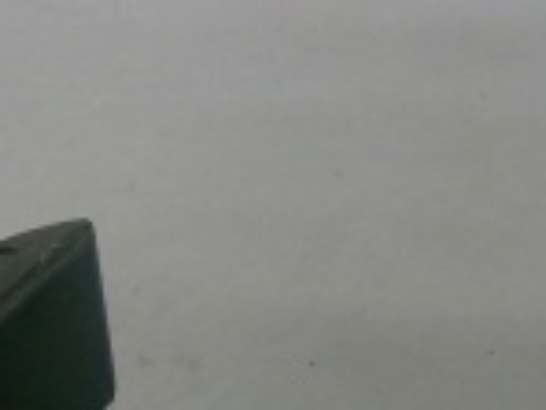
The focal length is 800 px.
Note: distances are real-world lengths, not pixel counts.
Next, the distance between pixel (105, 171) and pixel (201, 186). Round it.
2 cm
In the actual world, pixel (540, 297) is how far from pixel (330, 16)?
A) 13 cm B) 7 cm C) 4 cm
B
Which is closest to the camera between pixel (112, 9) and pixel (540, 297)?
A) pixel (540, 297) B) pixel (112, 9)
A
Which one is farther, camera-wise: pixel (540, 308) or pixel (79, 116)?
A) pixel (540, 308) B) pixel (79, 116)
B
